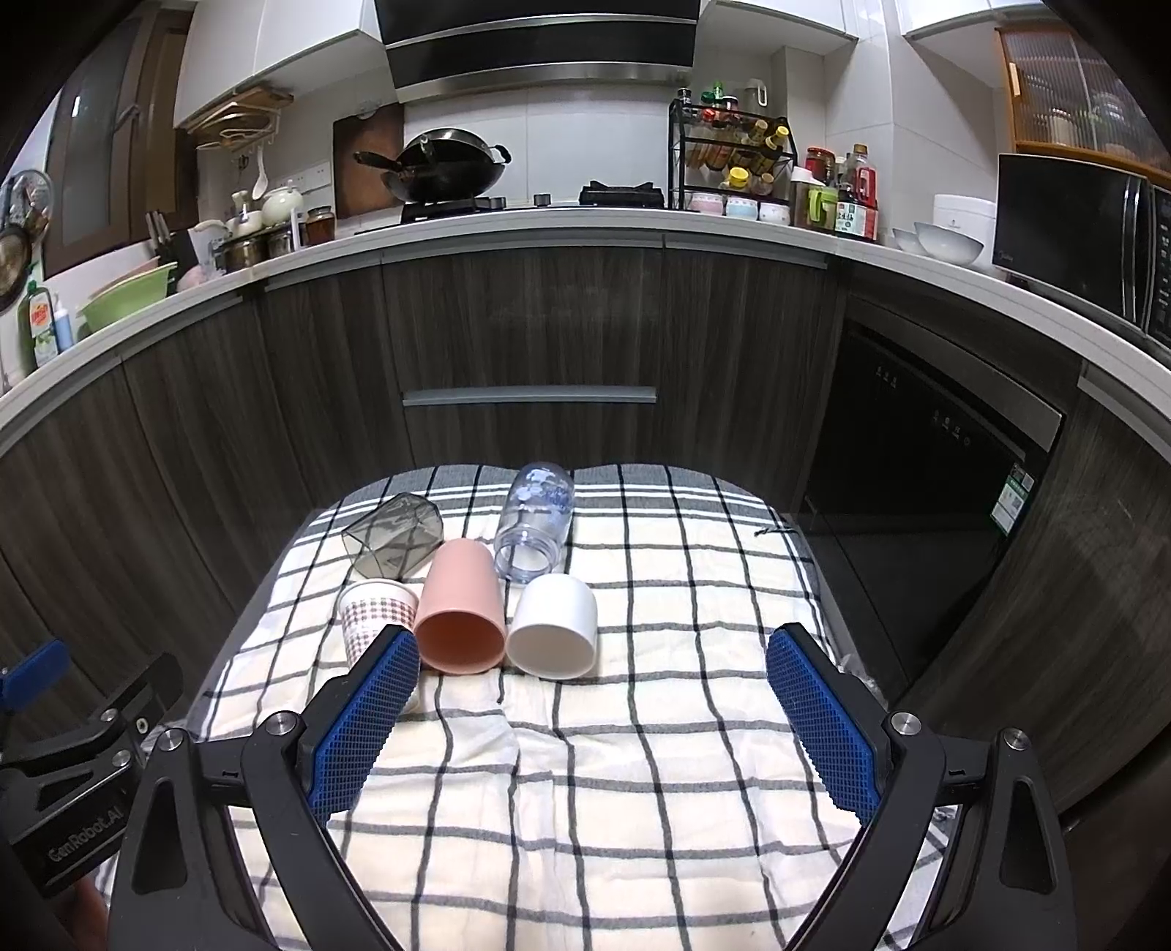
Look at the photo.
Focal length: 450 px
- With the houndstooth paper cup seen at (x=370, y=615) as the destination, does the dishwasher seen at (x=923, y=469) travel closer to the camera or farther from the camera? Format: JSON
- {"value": "closer"}
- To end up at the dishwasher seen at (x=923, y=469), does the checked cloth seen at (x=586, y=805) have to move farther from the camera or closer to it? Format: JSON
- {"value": "farther"}
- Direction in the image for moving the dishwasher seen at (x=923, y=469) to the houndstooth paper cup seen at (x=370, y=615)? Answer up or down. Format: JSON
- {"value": "down"}
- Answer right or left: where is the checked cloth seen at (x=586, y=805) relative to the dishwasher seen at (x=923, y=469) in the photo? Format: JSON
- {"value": "left"}
